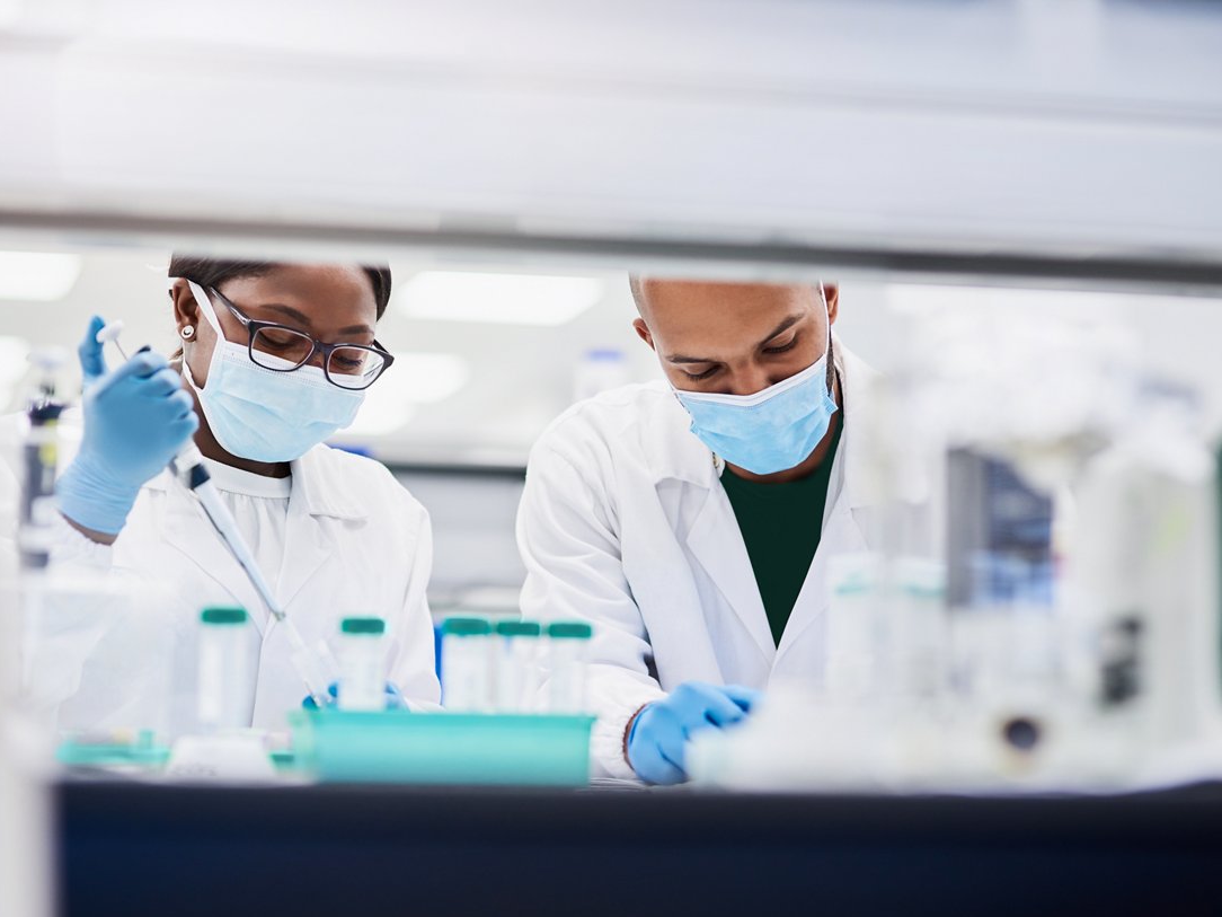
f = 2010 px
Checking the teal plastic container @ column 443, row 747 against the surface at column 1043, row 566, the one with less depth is the teal plastic container @ column 443, row 747.
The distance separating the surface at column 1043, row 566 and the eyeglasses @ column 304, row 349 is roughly 0.6 m.
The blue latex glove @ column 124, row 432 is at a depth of 1.6 m.
